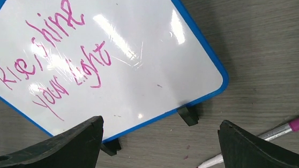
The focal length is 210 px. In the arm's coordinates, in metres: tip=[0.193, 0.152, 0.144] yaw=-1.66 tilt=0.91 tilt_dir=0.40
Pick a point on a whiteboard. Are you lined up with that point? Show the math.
Whiteboard: pixel (115, 35)
Spot straight below the gripper: (215, 103)
Error right in the picture ≈ -0.076 m
Error up in the picture ≈ 0.075 m
Picture right, in the arm's axes = (cos(yaw), sin(yaw)) = (cos(-1.66), sin(-1.66)) = (-0.089, -0.996)
Picture up, in the arm's axes = (-sin(yaw), cos(yaw)) = (0.996, -0.089)
Move = error right × picture right + error up × picture up = -0.076 × (-0.089, -0.996) + 0.075 × (0.996, -0.089) = (0.081, 0.069) m
New position = tip + move = (0.193, 0.152) + (0.081, 0.069) = (0.274, 0.221) m
Length of the move = √(0.081² + 0.069²) = 0.106 m
Lined up (within 0.02 m)? 0.106 ≥ 0.02, so no
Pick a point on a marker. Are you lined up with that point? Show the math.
Marker: pixel (275, 134)
Spot straight below the gripper: (215, 103)
Error right in the picture ≈ 0.069 m
Error up in the picture ≈ -0.029 m
Picture right, in the arm's axes = (cos(yaw), sin(yaw)) = (cos(-1.66), sin(-1.66)) = (-0.089, -0.996)
Picture up, in the arm's axes = (-sin(yaw), cos(yaw)) = (0.996, -0.089)
Move = error right × picture right + error up × picture up = 0.069 × (-0.089, -0.996) + (-0.029) × (0.996, -0.089) = (-0.035, -0.066) m
New position = tip + move = (0.193, 0.152) + (-0.035, -0.066) = (0.158, 0.086) m
Length of the move = √((-0.035)² + (-0.066)²) = 0.075 m
Lined up (within 0.02 m)? 0.075 ≥ 0.02, so no
